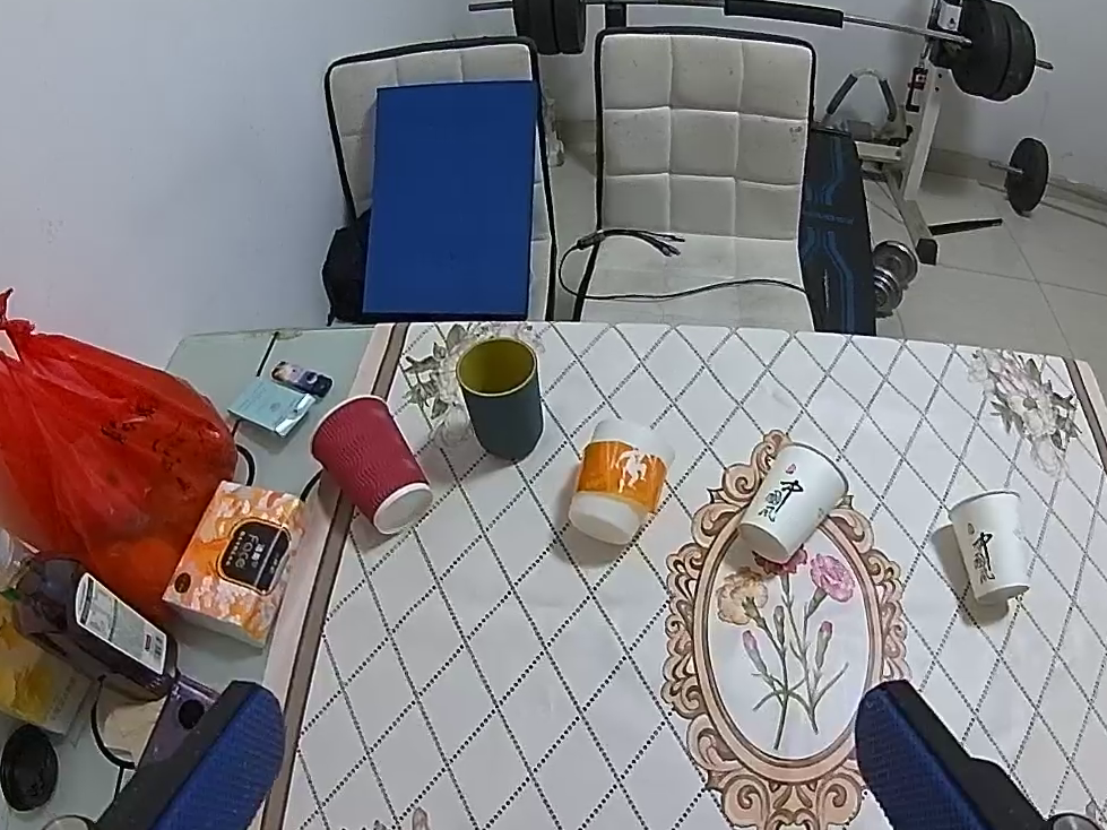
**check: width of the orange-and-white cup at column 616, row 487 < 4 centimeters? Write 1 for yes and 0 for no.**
0

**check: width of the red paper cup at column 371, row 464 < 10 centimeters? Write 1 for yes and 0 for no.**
1

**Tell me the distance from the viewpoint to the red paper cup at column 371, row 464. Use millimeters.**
Close to 577 millimeters.

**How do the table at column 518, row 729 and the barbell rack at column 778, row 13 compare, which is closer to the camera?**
It's the table.

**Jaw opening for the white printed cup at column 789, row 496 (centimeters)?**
About 6.0 centimeters, judging by the image.

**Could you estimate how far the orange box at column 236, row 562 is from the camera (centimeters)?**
Its depth is about 54.7 centimeters.

